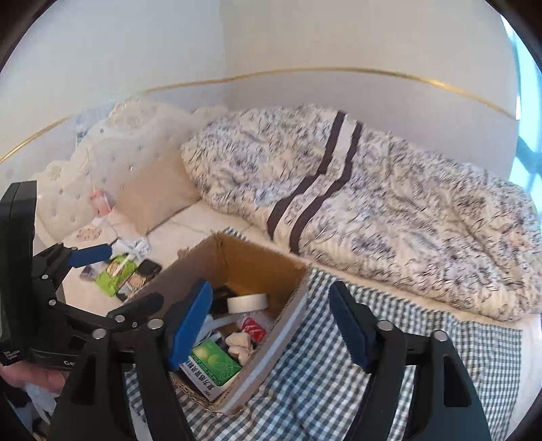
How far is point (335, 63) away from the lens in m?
0.864

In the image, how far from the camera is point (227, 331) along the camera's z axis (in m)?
0.373

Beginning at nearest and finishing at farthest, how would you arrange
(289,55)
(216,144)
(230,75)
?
1. (216,144)
2. (289,55)
3. (230,75)

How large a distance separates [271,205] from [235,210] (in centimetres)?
14.4

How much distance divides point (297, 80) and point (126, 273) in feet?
4.336

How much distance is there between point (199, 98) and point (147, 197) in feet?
3.094

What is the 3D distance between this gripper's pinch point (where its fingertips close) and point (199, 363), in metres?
0.246

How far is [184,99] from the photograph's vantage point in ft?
3.818

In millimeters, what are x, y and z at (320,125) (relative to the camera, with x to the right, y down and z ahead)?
(195, -399, 730)

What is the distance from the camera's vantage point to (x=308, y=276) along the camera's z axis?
336 mm

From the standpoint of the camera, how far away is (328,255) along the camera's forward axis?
0.523m

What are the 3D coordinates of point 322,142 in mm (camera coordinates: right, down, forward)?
(195, -323, 729)

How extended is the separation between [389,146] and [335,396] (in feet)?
2.902

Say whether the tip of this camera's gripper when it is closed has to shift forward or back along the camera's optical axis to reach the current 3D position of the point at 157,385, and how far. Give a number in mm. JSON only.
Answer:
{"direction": "back", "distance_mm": 83}

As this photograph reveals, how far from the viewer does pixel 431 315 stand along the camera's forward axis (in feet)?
1.141

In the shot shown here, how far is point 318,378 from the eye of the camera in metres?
0.297

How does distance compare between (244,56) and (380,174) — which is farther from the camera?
(244,56)

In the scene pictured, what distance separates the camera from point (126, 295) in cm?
45.3

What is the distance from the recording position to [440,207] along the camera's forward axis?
0.533 meters

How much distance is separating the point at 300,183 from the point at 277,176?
0.108m

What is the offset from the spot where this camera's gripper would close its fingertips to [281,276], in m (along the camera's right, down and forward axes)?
(0.020, 0.056, 0.260)

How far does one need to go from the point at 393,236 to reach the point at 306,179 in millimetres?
362

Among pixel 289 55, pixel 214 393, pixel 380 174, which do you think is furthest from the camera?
pixel 289 55

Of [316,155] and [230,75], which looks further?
[230,75]

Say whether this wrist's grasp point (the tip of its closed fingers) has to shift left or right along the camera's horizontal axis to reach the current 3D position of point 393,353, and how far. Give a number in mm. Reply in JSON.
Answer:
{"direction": "right", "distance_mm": 47}

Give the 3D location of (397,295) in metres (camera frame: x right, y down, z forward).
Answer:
(0.308, 0.163, 0.419)
